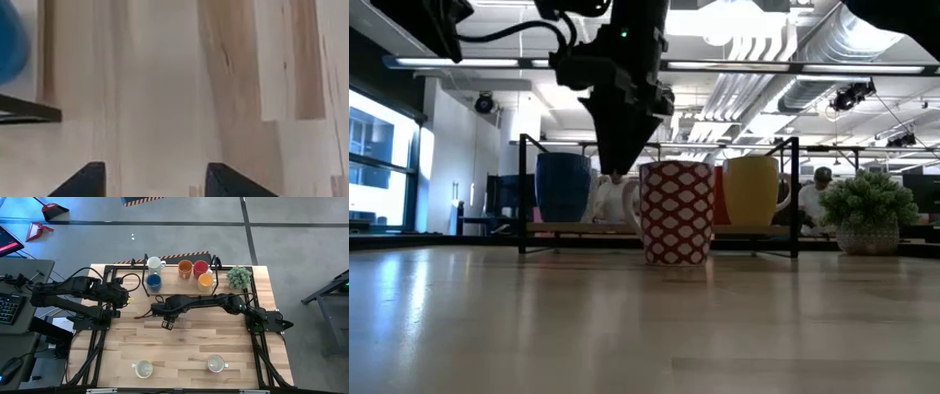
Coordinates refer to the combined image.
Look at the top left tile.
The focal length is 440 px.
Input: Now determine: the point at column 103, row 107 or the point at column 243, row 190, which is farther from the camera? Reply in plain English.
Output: Looking at the point at column 103, row 107 and the point at column 243, row 190, the one further back is the point at column 103, row 107.
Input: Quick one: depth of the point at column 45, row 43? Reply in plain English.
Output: The point at column 45, row 43 has a depth from the camera of 37.3 centimetres.
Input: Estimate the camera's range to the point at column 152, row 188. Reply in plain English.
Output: The distance between the lens and the point at column 152, row 188 is 33.9 centimetres.
